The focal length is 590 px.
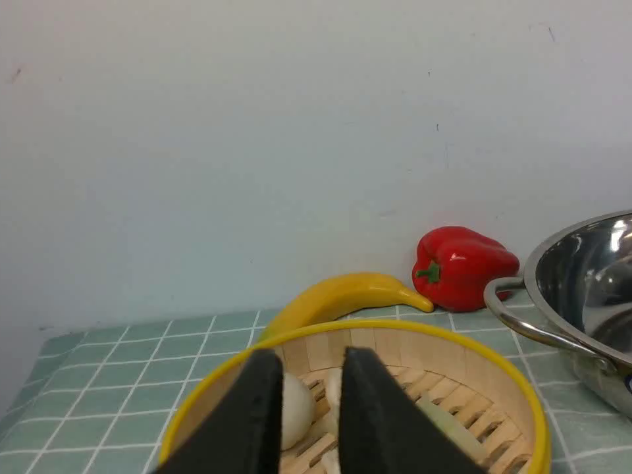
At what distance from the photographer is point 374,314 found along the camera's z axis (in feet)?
1.910

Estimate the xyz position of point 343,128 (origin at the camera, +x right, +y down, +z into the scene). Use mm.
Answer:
(26, -101, 552)

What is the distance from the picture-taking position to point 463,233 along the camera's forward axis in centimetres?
56.8

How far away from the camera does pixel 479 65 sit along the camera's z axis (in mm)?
526

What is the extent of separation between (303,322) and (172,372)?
12.9cm

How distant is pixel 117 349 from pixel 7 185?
19.8 cm

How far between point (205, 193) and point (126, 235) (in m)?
0.097

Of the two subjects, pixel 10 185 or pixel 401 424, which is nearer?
pixel 401 424

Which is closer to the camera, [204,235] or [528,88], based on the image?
[528,88]

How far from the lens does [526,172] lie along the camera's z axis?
56.4 cm

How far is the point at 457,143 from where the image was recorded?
0.555 metres

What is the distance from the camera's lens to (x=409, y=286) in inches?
24.32

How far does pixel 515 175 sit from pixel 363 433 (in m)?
0.516

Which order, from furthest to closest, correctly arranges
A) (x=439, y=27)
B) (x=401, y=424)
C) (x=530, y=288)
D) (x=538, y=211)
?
(x=538, y=211), (x=439, y=27), (x=530, y=288), (x=401, y=424)

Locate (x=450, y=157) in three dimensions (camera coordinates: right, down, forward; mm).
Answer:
(126, -74, 561)

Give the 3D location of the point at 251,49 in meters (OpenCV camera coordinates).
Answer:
(-0.057, -0.166, 0.526)

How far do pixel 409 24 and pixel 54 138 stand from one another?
346 millimetres

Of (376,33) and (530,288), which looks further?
(376,33)

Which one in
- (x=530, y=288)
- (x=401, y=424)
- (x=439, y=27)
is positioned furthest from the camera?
(x=439, y=27)

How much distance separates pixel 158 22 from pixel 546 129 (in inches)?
14.10

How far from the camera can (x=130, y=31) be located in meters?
0.524

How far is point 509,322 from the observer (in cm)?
40.0

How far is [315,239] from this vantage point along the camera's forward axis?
1.970 ft
